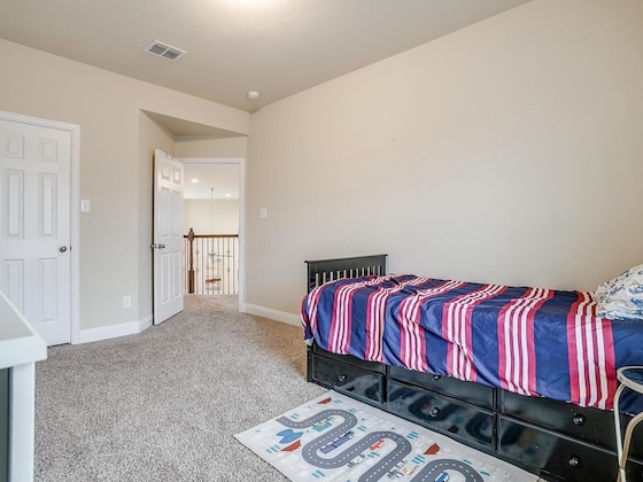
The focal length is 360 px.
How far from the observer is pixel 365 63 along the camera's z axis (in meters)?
3.24

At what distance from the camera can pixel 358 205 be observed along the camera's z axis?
338cm

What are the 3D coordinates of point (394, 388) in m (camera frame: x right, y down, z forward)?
(0.40, 0.82, 2.02)

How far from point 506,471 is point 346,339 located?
0.96 meters

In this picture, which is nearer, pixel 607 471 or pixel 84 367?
pixel 607 471

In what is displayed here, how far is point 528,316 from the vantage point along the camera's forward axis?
1.62 metres

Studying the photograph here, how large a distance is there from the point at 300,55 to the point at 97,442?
9.94ft

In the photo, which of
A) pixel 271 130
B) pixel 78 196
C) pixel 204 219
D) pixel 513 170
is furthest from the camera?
pixel 204 219

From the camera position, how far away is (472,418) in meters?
1.75

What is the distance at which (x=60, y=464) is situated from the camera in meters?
1.54

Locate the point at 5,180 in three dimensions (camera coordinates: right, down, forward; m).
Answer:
(-2.54, -0.48, 2.78)

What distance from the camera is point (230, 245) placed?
813cm

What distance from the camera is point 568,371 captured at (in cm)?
148

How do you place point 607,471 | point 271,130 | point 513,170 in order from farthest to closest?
point 271,130
point 513,170
point 607,471

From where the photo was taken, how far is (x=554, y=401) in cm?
154

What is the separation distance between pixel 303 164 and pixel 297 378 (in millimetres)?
2209

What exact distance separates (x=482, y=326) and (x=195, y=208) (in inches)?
453

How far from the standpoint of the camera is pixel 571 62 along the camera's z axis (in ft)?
7.55

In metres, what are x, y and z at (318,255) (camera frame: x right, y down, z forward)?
(-0.03, 0.15, 3.72)

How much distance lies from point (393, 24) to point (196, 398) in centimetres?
289

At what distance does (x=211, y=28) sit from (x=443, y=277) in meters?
2.55

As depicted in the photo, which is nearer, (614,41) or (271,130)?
(614,41)

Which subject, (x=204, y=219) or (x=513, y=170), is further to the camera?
(x=204, y=219)
